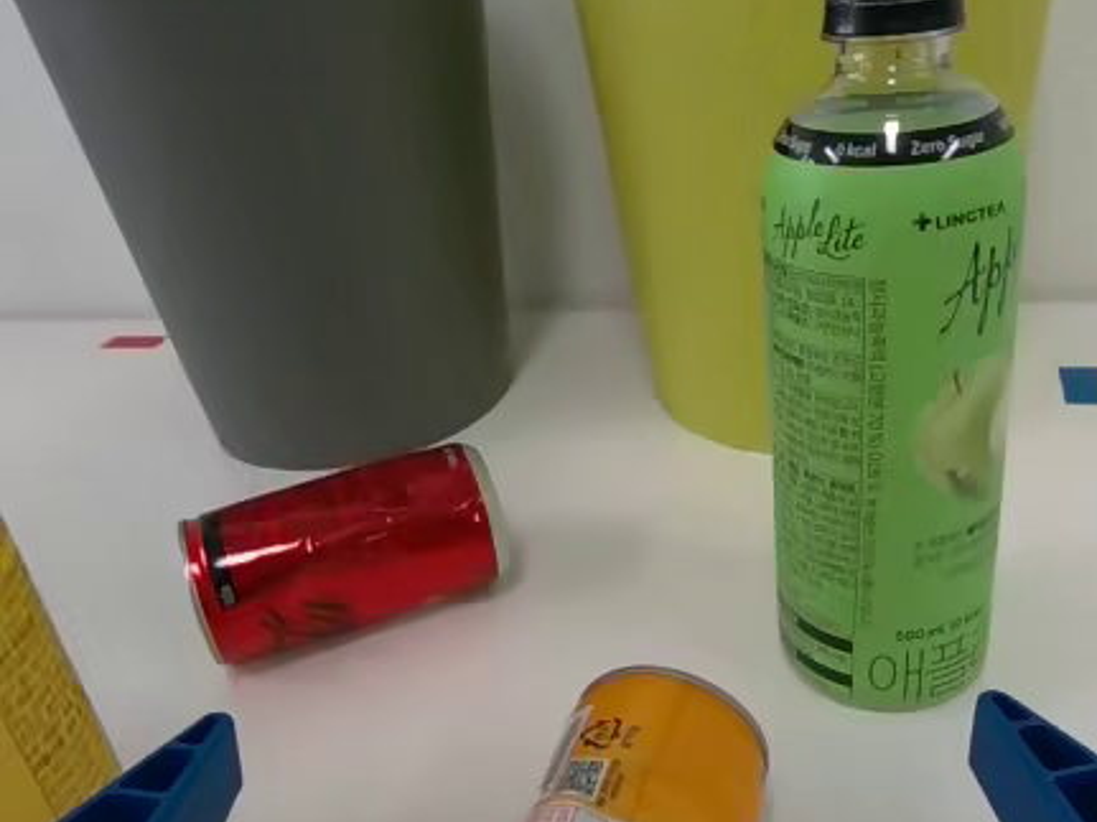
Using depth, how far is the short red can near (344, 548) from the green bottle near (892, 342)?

19.1 centimetres.

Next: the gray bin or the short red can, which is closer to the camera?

The short red can.

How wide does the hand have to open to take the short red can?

5.5 centimetres.

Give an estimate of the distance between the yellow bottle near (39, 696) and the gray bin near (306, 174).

24.6 centimetres.

